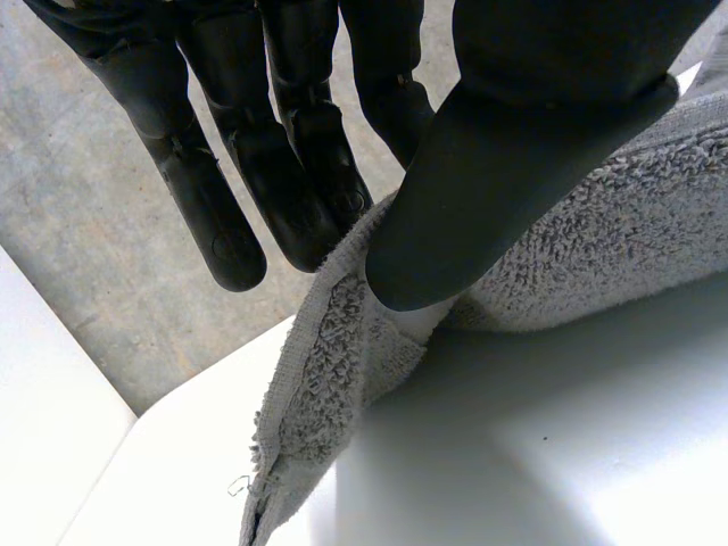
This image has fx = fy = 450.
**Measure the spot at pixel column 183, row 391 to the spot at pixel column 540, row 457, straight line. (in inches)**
19.4 inches

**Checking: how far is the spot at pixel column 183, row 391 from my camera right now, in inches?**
21.9 inches

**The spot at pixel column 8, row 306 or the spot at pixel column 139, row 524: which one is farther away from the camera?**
The spot at pixel column 8, row 306

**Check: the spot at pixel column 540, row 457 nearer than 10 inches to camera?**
Yes

